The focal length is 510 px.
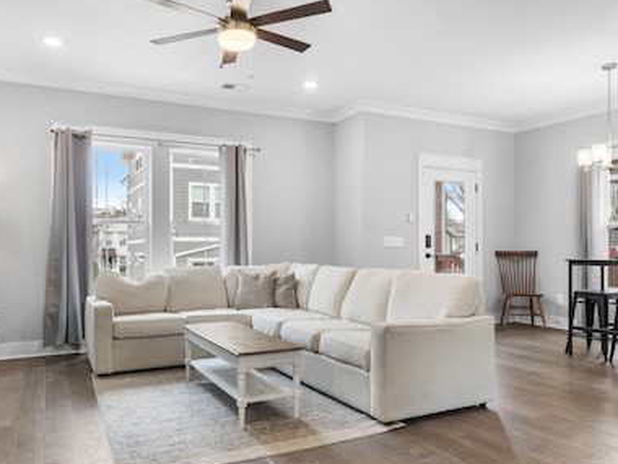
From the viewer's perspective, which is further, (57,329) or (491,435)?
(57,329)

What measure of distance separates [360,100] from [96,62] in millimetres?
2944

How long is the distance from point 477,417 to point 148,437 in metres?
1.99

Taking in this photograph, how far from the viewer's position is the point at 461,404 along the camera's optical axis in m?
3.31

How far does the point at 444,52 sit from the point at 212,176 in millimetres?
2773

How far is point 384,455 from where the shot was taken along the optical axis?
8.66 feet

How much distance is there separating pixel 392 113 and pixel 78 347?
4449 mm

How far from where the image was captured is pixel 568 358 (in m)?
4.94

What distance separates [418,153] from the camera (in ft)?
21.6

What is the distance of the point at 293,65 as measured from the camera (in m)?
4.85

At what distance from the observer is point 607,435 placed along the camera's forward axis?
298 cm

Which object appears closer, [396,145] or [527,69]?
[527,69]

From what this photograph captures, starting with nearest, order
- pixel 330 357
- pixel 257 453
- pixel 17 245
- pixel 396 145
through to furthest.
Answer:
pixel 257 453, pixel 330 357, pixel 17 245, pixel 396 145

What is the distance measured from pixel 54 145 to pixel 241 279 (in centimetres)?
226

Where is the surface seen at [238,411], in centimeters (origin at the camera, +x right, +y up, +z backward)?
(-45, -113, -321)

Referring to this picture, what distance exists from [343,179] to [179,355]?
313 cm

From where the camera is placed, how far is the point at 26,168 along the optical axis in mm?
4824

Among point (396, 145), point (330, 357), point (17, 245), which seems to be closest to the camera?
point (330, 357)

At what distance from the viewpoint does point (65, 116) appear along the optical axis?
5046 millimetres

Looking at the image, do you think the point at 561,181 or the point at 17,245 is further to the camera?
the point at 561,181

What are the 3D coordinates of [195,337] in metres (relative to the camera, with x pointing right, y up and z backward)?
(-0.83, -0.77, -3.70)

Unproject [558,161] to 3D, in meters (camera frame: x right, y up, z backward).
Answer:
(3.20, 0.90, -6.81)

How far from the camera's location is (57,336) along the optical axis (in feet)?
15.7
